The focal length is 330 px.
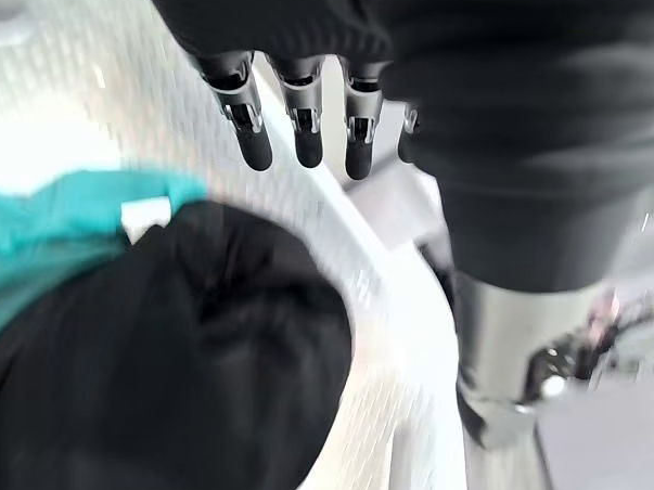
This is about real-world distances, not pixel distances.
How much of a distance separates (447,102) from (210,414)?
13.5 cm

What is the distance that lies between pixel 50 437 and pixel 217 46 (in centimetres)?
14.7

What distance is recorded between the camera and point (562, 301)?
0.08 meters

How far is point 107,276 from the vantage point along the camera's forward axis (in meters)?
0.15

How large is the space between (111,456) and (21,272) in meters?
0.10

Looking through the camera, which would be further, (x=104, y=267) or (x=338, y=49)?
(x=104, y=267)

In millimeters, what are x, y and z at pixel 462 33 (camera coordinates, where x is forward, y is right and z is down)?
(49, 20, -32)

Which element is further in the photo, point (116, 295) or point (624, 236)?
point (116, 295)

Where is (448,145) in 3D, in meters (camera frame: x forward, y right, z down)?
(0.060, 0.022, -0.018)

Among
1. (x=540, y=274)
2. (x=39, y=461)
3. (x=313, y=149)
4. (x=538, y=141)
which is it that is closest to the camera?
(x=538, y=141)

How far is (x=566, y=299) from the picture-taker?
0.08 meters

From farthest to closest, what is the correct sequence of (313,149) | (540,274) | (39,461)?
(313,149) → (39,461) → (540,274)

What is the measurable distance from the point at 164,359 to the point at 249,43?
12.3cm

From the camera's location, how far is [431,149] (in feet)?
0.21

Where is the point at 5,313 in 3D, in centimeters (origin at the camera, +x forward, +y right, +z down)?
(14.3, -13.8, 3.0)

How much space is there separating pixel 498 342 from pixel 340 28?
94mm

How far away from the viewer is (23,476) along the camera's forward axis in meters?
0.11

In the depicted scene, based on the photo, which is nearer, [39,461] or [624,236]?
[624,236]

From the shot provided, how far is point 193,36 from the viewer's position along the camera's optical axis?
3.14 inches

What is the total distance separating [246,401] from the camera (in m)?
0.14

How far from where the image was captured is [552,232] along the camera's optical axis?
0.06m

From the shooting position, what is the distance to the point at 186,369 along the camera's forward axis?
13.6 centimetres

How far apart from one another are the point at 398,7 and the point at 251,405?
0.14 m
